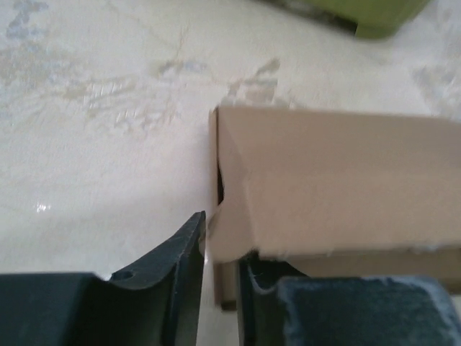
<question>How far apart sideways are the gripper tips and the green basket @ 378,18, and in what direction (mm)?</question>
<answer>right by 154</answer>
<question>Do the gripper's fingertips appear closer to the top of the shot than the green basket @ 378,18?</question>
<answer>no</answer>
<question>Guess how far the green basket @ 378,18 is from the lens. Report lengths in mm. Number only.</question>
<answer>280</answer>
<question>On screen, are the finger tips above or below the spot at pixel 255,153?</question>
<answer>below</answer>
